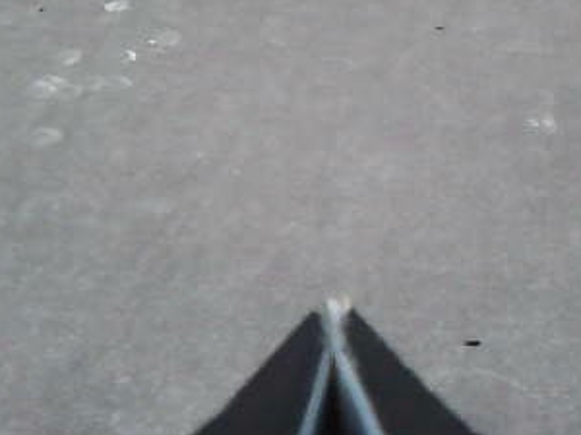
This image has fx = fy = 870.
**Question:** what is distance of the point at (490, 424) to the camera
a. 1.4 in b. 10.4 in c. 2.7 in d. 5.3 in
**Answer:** b

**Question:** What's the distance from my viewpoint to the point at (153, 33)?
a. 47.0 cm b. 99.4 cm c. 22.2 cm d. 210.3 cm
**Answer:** a

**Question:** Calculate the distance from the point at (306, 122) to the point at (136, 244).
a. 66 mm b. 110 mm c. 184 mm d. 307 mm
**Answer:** b

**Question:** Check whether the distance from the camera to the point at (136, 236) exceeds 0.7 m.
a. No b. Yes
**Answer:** a

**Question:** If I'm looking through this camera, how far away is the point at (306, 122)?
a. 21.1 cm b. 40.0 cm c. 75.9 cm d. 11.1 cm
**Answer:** b

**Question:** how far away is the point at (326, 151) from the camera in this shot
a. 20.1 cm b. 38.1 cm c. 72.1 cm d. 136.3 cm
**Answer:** b

